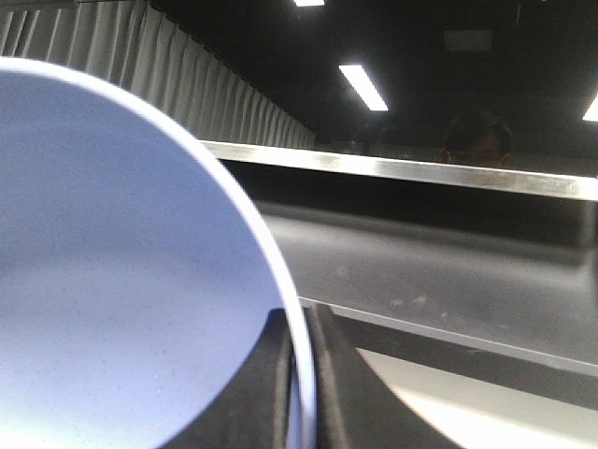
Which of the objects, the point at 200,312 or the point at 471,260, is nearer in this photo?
the point at 200,312

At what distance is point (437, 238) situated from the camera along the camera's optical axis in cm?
36.7

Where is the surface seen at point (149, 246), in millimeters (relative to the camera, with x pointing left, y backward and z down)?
(52, -155, 11)

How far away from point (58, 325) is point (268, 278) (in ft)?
0.267

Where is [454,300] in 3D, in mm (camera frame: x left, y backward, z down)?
(-112, -338, 63)

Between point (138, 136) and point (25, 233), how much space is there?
5.7 centimetres

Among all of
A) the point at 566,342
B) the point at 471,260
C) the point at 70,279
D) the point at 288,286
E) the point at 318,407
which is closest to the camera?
the point at 318,407

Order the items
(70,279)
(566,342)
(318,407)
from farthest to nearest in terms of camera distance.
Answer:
1. (566,342)
2. (70,279)
3. (318,407)

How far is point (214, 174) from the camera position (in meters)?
0.108

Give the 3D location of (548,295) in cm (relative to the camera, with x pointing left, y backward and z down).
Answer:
(-16.5, -30.9, 5.4)

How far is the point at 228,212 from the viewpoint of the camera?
136 mm

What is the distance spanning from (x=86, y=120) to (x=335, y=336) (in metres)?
0.095

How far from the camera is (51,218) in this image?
154 mm

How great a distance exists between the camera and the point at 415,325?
1.083ft

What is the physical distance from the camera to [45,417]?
15.5 cm

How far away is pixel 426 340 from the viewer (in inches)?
12.61

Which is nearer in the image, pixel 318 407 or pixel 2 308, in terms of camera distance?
pixel 318 407

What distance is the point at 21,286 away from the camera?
159mm

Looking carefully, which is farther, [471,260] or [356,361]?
[471,260]

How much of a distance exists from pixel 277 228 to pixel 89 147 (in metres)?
0.277

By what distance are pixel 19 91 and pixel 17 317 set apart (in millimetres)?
81

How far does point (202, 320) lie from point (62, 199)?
2.38 inches

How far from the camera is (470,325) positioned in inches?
12.69
